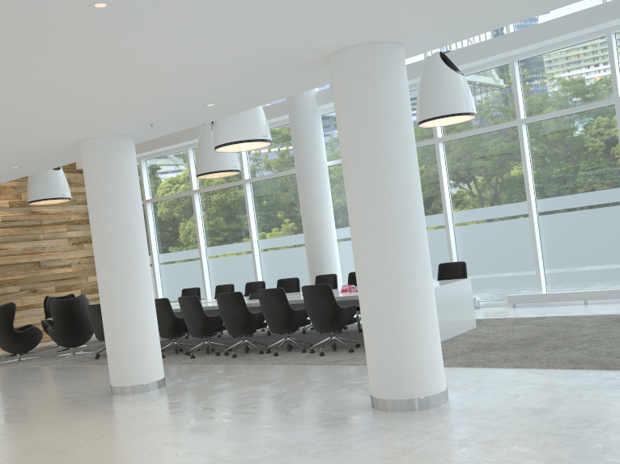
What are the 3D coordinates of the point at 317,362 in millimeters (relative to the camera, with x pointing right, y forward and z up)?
(96, 9060, -1658)

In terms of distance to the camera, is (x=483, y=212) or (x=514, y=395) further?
(x=483, y=212)

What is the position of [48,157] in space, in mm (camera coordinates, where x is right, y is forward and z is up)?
(-3469, 9393, 993)

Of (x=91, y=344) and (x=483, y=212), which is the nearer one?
(x=483, y=212)

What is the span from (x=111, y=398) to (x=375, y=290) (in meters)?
3.88

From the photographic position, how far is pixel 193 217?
17377 mm

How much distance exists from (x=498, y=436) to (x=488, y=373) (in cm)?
222

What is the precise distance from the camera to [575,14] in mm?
11492

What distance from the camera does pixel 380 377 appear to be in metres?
6.12

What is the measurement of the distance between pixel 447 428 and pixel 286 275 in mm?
10729

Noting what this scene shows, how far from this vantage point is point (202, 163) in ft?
44.3

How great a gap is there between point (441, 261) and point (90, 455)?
9.20 m

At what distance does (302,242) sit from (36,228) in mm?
6799

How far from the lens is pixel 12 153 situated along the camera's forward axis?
8.83 meters

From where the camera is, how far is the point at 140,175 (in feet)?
59.8

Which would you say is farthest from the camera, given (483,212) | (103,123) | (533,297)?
(483,212)

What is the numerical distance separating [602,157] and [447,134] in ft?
9.23

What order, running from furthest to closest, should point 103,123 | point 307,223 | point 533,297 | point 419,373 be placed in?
point 307,223 > point 533,297 > point 103,123 > point 419,373

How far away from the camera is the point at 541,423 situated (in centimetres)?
519

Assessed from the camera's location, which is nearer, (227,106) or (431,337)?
(431,337)

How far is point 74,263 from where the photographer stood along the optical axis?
18153 millimetres

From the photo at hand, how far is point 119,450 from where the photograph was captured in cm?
579

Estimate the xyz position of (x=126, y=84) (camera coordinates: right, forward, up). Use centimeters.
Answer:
(-162, 631, 130)
